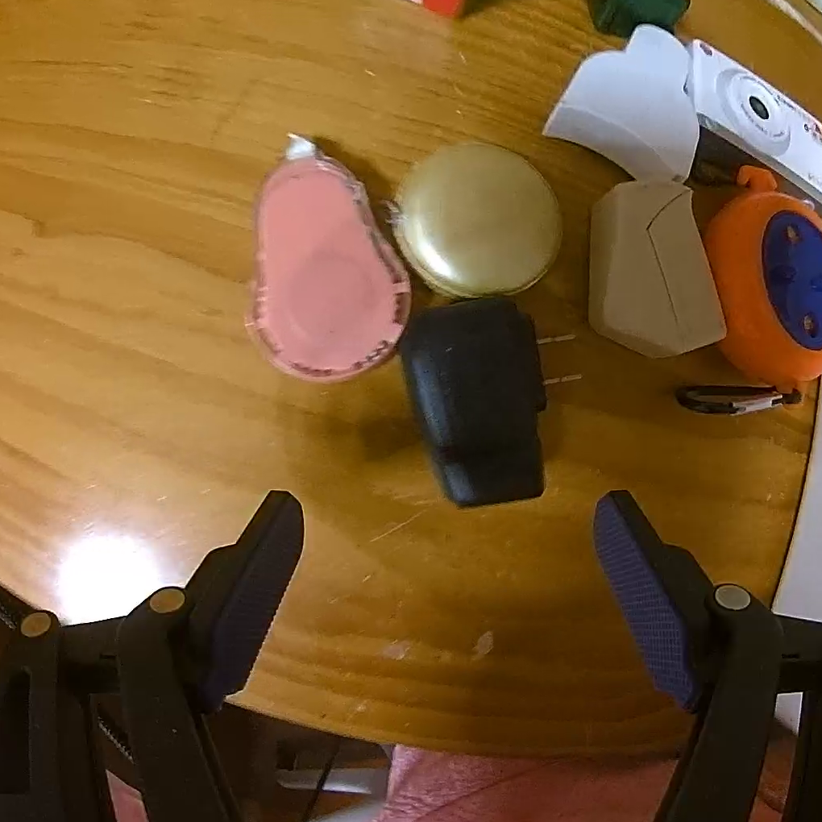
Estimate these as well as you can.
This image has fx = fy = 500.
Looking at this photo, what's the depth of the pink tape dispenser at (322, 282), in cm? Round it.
14cm.
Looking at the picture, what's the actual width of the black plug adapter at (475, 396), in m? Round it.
0.04m.
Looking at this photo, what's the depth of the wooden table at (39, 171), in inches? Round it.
5in.
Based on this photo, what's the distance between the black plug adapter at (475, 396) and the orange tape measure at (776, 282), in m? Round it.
0.12m.
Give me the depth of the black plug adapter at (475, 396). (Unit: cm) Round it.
14cm.
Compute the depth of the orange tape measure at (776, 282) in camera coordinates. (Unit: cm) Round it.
15cm.
